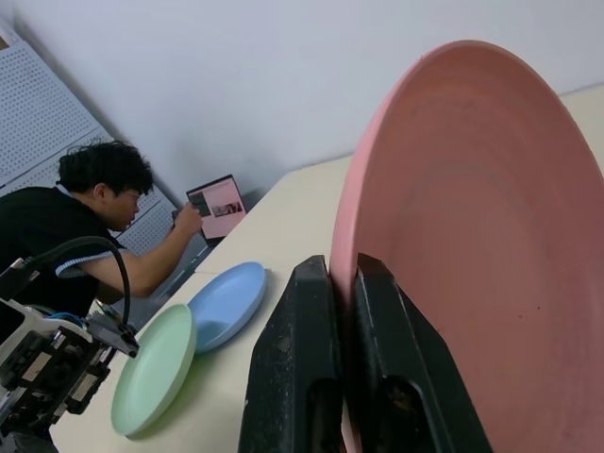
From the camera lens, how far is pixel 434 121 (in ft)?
0.449

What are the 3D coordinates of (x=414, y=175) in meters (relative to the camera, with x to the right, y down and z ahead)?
(0.043, -0.018, 0.134)

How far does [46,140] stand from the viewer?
132.0 cm

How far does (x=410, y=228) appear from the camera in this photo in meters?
0.130

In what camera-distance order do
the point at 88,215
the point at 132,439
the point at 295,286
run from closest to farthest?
the point at 295,286, the point at 132,439, the point at 88,215

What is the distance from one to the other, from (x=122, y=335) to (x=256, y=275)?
0.376m

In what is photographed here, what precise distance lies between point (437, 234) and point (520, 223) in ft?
0.191

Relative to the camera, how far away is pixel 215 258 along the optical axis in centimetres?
87.5

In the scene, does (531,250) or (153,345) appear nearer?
(531,250)

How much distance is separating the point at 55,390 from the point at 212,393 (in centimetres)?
25.0

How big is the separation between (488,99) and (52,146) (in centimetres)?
154.2

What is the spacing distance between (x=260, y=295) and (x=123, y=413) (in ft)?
0.815

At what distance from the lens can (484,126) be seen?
154 mm

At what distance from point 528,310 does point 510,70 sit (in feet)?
0.333

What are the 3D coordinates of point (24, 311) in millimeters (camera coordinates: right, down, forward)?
(-180, 58, 242)

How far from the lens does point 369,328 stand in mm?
67

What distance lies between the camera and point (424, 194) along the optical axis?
5.45 inches

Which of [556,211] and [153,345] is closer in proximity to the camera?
[556,211]

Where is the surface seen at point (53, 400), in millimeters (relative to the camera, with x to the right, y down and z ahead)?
(-161, 117, 243)

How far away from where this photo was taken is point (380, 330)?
6.6cm

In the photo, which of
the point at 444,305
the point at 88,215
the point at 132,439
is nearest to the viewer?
the point at 444,305

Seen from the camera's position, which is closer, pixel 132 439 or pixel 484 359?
pixel 484 359

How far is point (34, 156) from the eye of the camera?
1.296m
